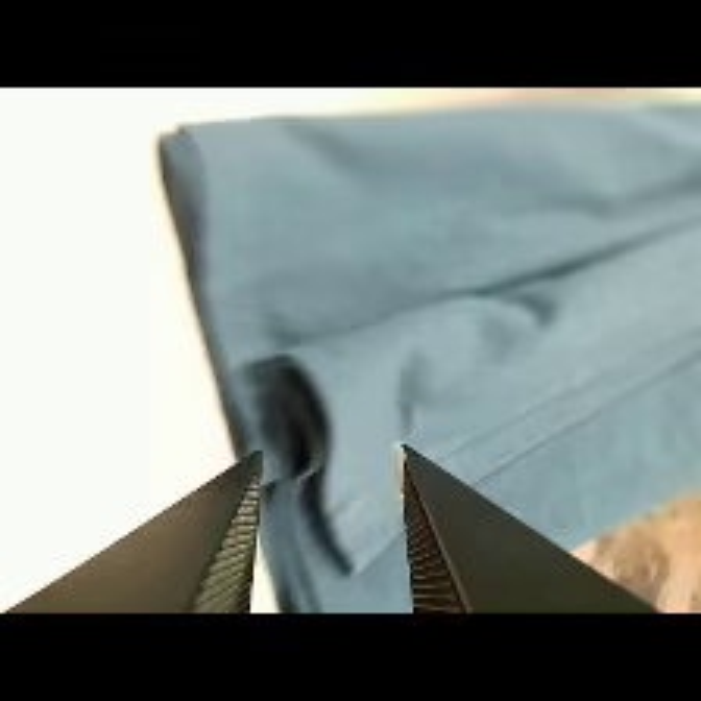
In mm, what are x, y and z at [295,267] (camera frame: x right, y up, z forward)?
(-12, 36, 288)

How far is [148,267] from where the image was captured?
0.262m

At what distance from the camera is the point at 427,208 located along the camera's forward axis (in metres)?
0.317

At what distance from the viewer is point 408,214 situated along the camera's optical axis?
0.313m

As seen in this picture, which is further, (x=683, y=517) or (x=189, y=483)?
(x=683, y=517)

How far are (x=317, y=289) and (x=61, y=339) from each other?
0.098m

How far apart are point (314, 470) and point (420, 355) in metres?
0.065

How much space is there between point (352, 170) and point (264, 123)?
1.58 inches

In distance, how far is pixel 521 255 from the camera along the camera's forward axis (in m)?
0.342

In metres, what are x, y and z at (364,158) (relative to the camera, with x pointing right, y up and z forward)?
(0.015, 0.082, 0.302)

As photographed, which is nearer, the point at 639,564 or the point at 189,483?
the point at 189,483

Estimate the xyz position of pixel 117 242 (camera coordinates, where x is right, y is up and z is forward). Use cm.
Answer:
(-7.1, 4.1, 25.7)

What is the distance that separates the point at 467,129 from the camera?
0.327m

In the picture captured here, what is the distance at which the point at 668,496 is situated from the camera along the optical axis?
38.4 centimetres

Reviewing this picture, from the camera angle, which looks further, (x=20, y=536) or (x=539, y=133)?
(x=539, y=133)

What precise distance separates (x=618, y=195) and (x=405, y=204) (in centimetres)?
12.5

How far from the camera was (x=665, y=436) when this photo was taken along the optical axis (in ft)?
1.254

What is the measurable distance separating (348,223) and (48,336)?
123 mm

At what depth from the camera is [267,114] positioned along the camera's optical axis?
0.286 metres

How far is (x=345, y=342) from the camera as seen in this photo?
28.9cm

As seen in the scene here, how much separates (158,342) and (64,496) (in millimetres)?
60
